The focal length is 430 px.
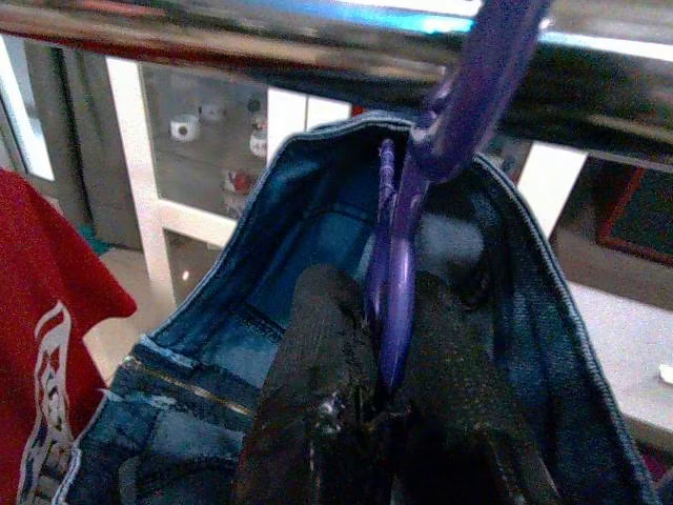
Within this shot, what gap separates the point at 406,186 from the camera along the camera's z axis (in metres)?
0.070

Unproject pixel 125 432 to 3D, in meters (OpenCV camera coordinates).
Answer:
(-0.086, 0.075, 0.172)

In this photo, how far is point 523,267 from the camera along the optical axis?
0.344 feet

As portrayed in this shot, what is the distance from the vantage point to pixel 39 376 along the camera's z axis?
1.020ft

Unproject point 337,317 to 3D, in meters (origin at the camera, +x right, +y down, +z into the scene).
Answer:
(0.000, 0.011, 0.068)

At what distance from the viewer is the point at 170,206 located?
814 millimetres

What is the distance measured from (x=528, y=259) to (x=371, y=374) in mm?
60

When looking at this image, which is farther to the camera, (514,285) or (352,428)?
(514,285)

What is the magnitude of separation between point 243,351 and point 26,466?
0.846 ft

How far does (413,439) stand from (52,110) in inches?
53.73

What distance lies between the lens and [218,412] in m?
0.172

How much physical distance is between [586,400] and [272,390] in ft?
0.250

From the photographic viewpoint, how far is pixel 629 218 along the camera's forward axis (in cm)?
56.8

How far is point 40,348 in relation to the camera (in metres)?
0.310

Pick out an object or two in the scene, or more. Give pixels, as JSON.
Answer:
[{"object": "purple hanger", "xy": [405, 263]}]

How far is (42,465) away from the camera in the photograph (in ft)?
1.056

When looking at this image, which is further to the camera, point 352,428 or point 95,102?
point 95,102
